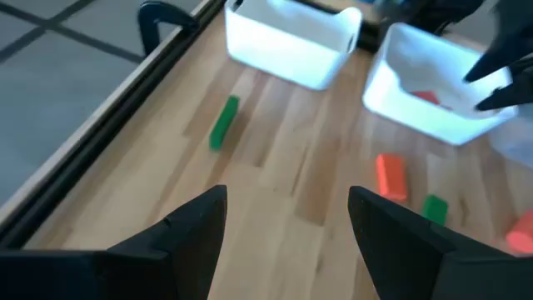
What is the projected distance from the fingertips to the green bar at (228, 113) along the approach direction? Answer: 25.4 centimeters
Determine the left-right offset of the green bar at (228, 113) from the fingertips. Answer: left 6.3 centimeters
